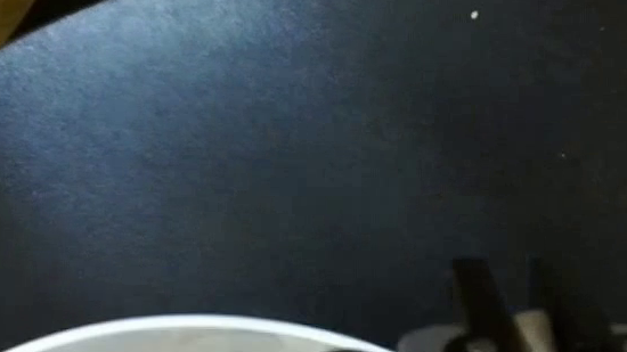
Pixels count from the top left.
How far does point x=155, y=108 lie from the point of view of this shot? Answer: 42.6 centimeters
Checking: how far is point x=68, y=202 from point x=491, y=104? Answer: 21.6 centimeters
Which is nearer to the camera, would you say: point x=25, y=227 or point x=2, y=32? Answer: Point x=25, y=227
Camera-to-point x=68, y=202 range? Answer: 42.9 centimeters
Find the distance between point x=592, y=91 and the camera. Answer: 40.7 centimeters
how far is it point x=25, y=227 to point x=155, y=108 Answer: 8.9 centimeters
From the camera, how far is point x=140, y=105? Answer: 42.7 centimeters
